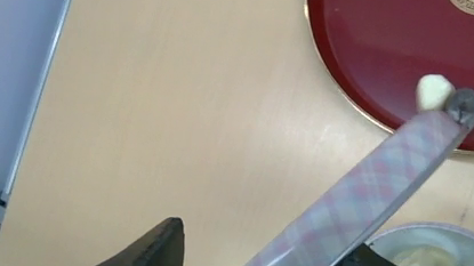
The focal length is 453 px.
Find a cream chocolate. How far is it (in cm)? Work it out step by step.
Pixel: (429, 93)
Opposite edges: (416, 92), (450, 92)
Size in pixels = 450 - 416 = 34 px
True size ~ 2.6 cm
Distance from the camera = focal length * true size / size in pixels = 453 * 2.6 / 34 = 34.6 cm
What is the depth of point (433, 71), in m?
0.369
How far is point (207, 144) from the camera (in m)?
0.456
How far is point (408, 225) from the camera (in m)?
0.336
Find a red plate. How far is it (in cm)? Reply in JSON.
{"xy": [379, 40], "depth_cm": 39.0}
